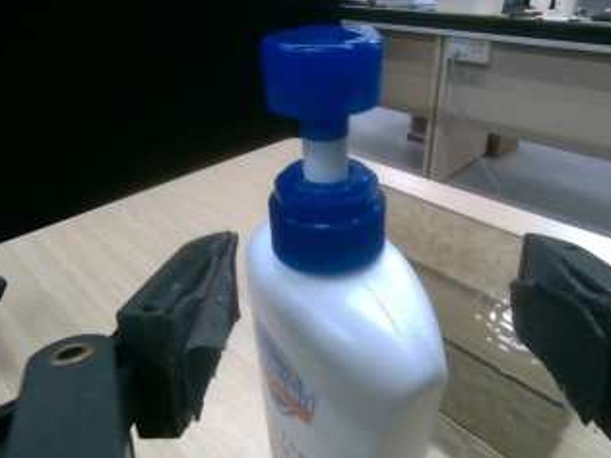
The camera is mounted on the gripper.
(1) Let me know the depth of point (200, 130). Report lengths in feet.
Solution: 4.9
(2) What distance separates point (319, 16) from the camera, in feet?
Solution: 4.6
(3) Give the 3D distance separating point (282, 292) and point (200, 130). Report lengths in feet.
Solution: 4.8
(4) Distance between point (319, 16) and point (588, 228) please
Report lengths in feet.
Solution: 4.2
